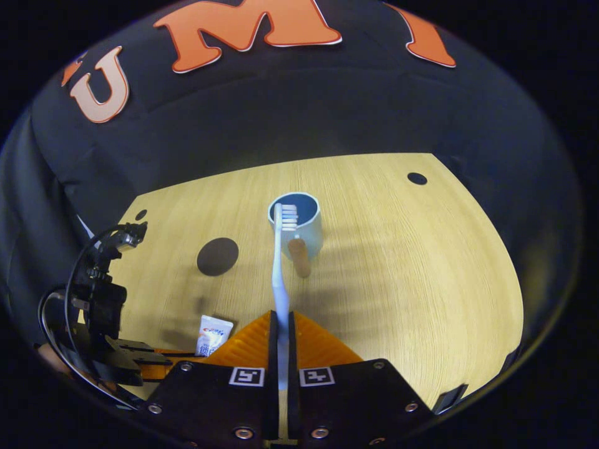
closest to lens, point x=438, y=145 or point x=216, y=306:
point x=216, y=306
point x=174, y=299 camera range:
28 cm
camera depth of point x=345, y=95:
34 cm
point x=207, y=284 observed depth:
29 cm
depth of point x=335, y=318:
23 cm
